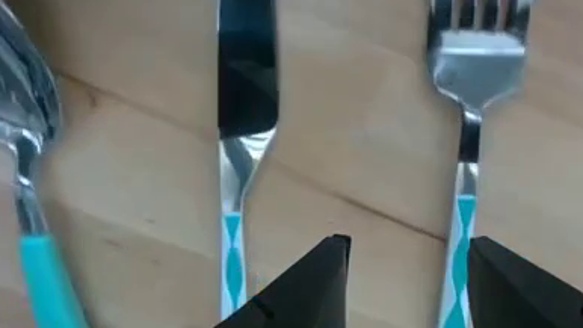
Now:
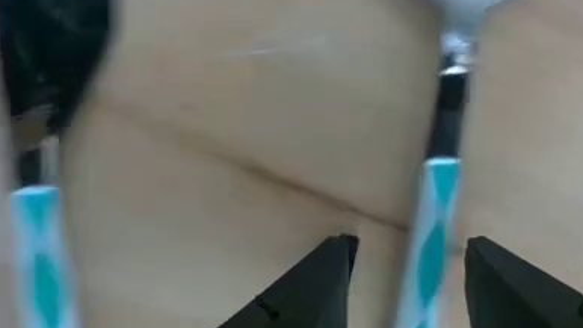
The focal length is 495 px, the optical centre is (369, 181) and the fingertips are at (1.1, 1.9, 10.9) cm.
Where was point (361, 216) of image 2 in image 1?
[418, 232]
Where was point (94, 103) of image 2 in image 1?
[266, 164]
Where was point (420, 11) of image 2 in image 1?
[447, 108]
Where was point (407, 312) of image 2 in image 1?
[446, 299]
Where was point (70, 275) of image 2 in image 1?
[244, 266]
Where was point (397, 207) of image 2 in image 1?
[440, 227]
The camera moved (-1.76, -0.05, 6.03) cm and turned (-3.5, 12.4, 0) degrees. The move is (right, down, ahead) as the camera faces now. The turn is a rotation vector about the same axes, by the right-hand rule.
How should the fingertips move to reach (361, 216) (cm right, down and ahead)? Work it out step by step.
Same point in image 1: (418, 232)
Lens distortion: small
Corrected for the turn = (418, 232) rotated by (3.5, -12.4, 0) degrees = (310, 202)
Parallax in x = 310 − 361 = -51 px
Pixels from centre = 310 − 369 = -59 px
Depth = (focal length × move right − pixels from centre × move ahead) ÷ parallax = (495 × (-1.76) − (-59) × 6.03) ÷ (-51) = (-871.2 − (-355.77)) ÷ (-51) = -515.43 ÷ (-51) = 10.1 cm
Right of the camera = (x − centre x) × depth ÷ focal length = (361 − 369) × 10.1 ÷ 495 = -0.2 cm
Down from the camera = (y − centre y) × depth ÷ focal length = (216 − 181) × 10.1 ÷ 495 = 0.7 cm
Offset = (right, down, depth) − fingertips = (-0.2, 0.7, 10.1) − (1.1, 1.9, 10.9) = (-1.3, -1.2, -0.8) cm
Would closing now pinch that exact spot? maybe
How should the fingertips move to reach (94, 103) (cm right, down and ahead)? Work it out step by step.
Same point in image 1: (266, 164)
Lens distortion: small
Corrected for the turn = (266, 164) rotated by (3.5, -12.4, 0) degrees = (146, 131)
Parallax in x = 146 − 94 = 52 px
Pixels from centre = 146 − 369 = -223 px
Depth = (focal length × move right − pixels from centre × move ahead) ÷ parallax = (495 × (-1.76) − (-223) × 6.03) ÷ 52 = (-871.2 − (-1344.69)) ÷ 52 = 473.49 ÷ 52 = 9.1 cm
Right of the camera = (x − centre x) × depth ÷ focal length = (94 − 369) × 9.1 ÷ 495 = -5.1 cm
Down from the camera = (y − centre y) × depth ÷ focal length = (103 − 181) × 9.1 ÷ 495 = -1.4 cm
Offset = (right, down, depth) − fingertips = (-5.1, -1.4, 9.1) − (1.1, 1.9, 10.9) = (-6.2, -3.3, -1.8) cm
Would closing now pinch that exact spot? no
